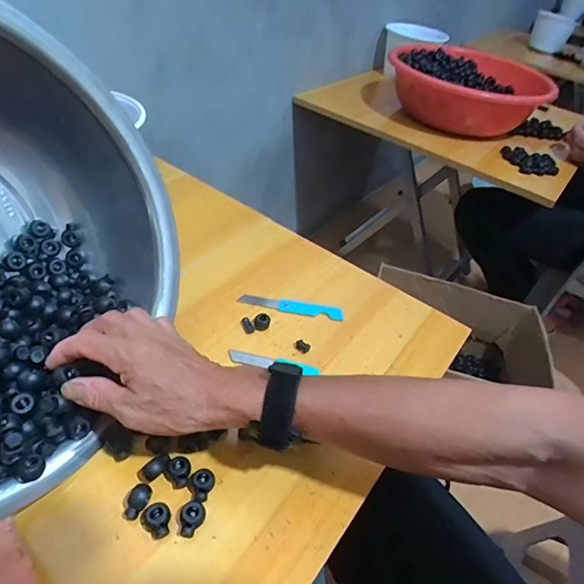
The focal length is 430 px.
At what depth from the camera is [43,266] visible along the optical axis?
0.39 m

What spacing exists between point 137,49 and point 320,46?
1.577 ft

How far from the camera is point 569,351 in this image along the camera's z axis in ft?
3.96

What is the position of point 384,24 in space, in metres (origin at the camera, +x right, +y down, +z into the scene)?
(0.244, -0.707, 1.128)

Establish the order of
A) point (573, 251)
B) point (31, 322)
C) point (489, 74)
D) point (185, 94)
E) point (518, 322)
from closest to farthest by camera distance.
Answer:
point (31, 322) < point (185, 94) < point (573, 251) < point (518, 322) < point (489, 74)

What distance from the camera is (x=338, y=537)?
31.3cm

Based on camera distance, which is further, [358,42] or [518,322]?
[358,42]

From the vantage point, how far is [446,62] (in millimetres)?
1014

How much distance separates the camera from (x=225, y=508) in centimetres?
31.7

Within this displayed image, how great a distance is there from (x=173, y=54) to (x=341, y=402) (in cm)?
65.9

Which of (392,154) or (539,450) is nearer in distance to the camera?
(539,450)

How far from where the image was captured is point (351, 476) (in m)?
0.35

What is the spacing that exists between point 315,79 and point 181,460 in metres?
0.95

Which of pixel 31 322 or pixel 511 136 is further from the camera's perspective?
pixel 511 136

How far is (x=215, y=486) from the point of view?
1.071 feet

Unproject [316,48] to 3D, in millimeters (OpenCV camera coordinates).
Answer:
(56, -546, 958)

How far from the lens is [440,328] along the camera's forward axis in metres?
0.48

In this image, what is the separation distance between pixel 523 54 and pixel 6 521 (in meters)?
2.21

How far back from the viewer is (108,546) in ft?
0.95

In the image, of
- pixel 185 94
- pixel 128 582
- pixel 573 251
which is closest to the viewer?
pixel 128 582

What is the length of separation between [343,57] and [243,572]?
1.10 meters

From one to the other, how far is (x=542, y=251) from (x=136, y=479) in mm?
874

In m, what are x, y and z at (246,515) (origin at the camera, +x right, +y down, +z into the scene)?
(-0.034, 0.165, 0.316)
